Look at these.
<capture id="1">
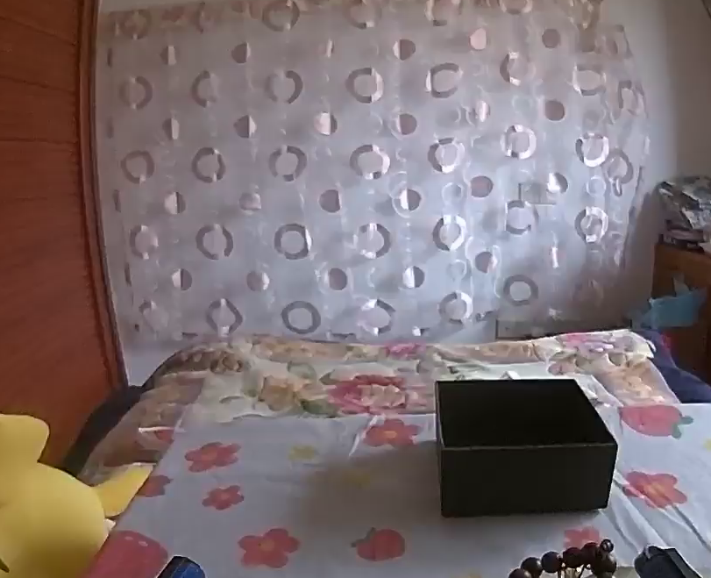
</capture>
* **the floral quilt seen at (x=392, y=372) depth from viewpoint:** 1.36 meters.
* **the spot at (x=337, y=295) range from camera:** 2.23 meters.
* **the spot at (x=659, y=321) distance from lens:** 1.77 meters.
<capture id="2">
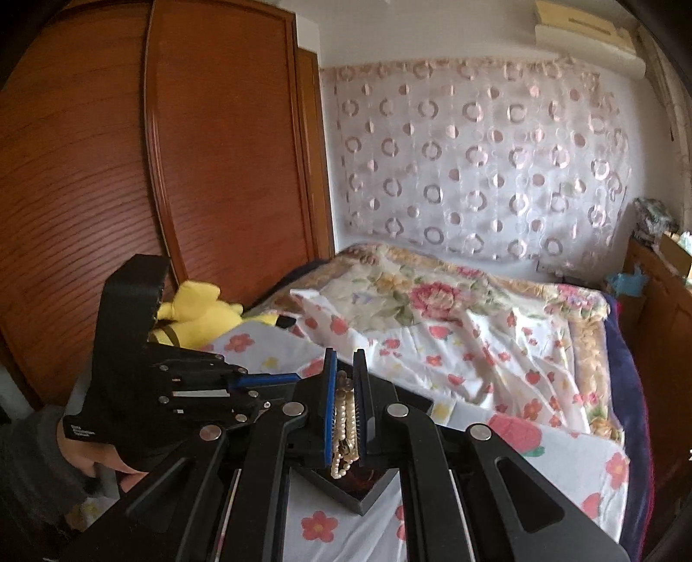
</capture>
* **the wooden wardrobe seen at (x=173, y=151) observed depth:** 0.64 meters.
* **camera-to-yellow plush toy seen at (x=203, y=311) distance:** 0.66 meters.
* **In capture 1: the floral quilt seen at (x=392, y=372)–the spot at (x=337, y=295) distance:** 0.90 meters.
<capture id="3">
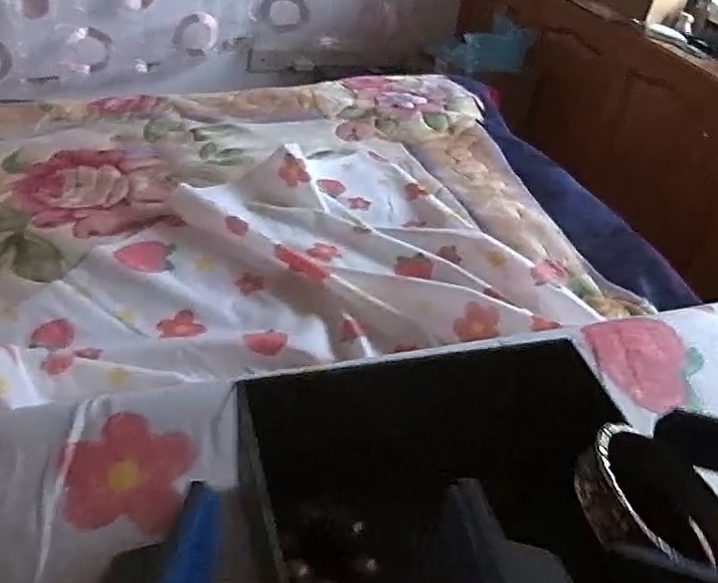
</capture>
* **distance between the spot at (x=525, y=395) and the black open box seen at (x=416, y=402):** 0.04 meters.
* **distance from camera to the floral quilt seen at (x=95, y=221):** 0.78 meters.
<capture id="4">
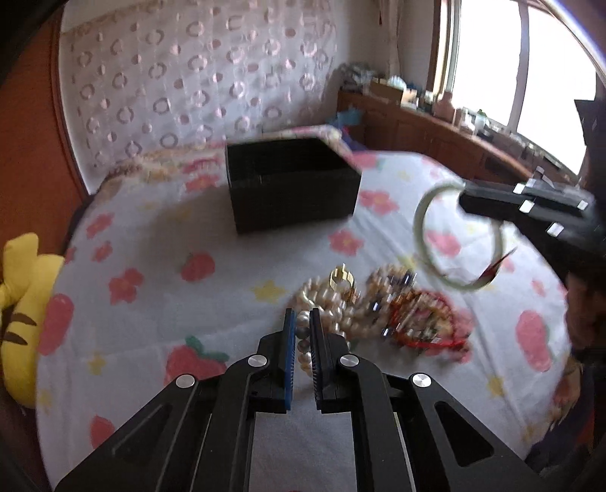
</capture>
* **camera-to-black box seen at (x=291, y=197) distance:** 0.21 meters.
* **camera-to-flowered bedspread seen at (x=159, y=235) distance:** 0.22 meters.
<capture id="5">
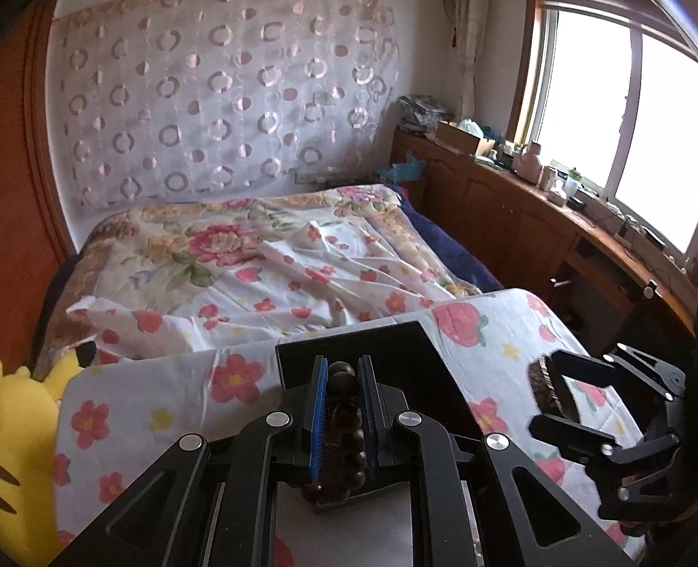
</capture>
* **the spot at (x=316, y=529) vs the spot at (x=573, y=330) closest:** The spot at (x=316, y=529).
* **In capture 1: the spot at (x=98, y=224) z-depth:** 1.26 meters.
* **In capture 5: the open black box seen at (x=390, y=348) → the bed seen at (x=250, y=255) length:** 0.69 meters.
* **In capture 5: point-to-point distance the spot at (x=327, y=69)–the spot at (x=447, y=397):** 1.93 meters.
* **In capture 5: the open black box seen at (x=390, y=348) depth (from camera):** 0.25 meters.
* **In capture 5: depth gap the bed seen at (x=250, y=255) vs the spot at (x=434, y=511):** 0.79 meters.
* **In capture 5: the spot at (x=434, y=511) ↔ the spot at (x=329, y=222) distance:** 1.06 meters.
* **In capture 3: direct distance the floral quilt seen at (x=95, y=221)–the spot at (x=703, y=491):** 0.79 meters.
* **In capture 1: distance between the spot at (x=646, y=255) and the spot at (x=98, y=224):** 2.13 meters.
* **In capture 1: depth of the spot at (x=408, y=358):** 1.46 meters.
